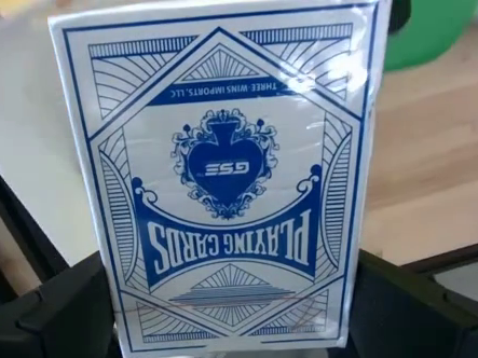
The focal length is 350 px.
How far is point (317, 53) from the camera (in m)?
0.068
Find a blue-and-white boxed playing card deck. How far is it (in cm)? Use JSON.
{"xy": [221, 90], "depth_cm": 7.1}
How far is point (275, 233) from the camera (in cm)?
8.4
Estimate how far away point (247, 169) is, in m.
0.078
